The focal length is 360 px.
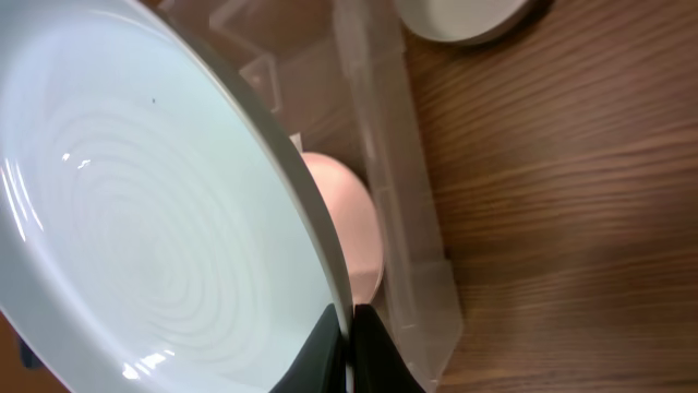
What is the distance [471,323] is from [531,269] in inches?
2.83

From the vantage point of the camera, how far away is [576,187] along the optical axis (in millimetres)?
267

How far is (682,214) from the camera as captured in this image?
0.765ft

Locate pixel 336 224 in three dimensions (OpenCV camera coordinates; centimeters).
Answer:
(-1.0, 3.1, 38.0)

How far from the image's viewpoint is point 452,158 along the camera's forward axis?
1.058 ft

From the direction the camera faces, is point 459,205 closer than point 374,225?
Yes

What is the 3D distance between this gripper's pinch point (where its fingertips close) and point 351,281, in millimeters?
274

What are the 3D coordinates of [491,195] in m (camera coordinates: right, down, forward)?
(0.125, 0.001, 0.302)

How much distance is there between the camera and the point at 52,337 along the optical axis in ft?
0.536

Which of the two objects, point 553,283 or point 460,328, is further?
point 460,328

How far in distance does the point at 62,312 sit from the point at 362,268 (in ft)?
0.801

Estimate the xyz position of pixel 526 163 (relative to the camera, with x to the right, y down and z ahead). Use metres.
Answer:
(0.147, -0.026, 0.287)

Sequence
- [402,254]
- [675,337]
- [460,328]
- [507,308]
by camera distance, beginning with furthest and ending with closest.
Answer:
[402,254]
[460,328]
[507,308]
[675,337]

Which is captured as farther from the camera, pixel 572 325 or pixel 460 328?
pixel 460 328

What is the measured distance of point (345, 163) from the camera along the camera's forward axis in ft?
1.271

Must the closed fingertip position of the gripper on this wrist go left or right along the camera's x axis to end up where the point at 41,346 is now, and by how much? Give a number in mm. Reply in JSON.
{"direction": "left", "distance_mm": 141}

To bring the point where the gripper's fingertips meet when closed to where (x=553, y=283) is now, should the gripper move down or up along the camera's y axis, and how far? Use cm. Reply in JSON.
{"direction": "down", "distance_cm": 3.4}

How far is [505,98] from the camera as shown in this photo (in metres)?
0.296

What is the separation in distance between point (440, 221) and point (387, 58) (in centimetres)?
17.2

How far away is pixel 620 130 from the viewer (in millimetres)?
252

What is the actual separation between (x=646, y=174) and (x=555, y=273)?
0.094 m

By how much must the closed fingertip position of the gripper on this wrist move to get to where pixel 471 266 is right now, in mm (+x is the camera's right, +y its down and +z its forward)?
(111, 29, 218)

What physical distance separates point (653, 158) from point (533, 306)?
0.448ft

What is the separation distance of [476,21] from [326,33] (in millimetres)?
167

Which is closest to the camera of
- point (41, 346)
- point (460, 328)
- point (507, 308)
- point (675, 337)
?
point (41, 346)

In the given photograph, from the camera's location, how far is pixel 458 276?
0.319 meters

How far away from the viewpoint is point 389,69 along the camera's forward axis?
1.176 feet
